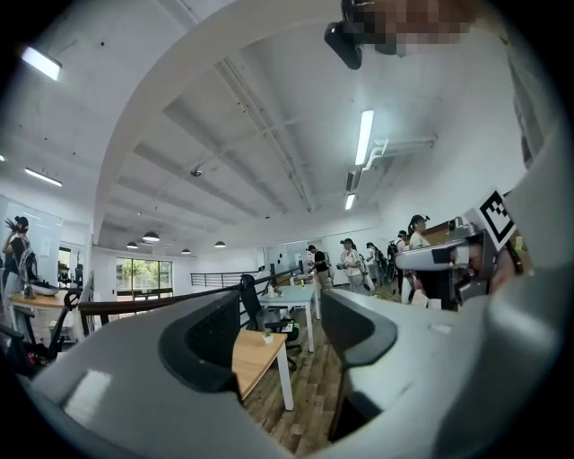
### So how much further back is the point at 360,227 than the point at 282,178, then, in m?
About 1.48 meters.

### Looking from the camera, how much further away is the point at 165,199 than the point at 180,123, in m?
About 2.19 meters.

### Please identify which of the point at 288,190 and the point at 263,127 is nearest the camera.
The point at 263,127.

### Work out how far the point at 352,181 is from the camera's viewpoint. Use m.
About 2.90 meters.

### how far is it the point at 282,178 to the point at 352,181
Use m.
About 2.02 meters.

